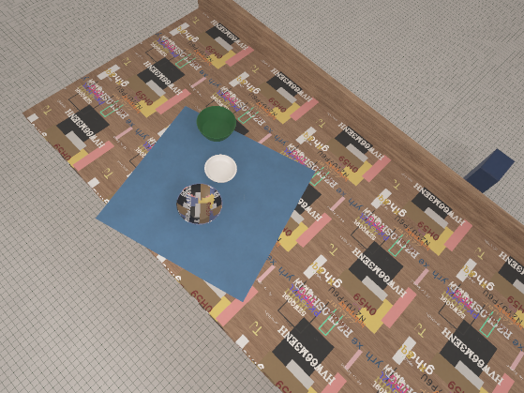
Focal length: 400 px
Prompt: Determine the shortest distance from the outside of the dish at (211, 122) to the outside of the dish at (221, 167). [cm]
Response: ~4.4 cm

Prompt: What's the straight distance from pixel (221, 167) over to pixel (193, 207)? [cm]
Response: ~15.1 cm

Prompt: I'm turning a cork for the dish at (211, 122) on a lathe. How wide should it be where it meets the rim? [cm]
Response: ~11.4 cm

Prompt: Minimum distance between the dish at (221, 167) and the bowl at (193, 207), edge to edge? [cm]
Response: ~3.7 cm

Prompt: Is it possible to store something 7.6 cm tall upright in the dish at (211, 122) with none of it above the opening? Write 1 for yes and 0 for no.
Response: 0

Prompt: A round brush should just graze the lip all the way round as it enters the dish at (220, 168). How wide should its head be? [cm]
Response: ~8.4 cm

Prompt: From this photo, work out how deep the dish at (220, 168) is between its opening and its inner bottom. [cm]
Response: ~1.5 cm

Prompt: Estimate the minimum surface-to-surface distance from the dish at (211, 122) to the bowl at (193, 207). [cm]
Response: ~15.2 cm

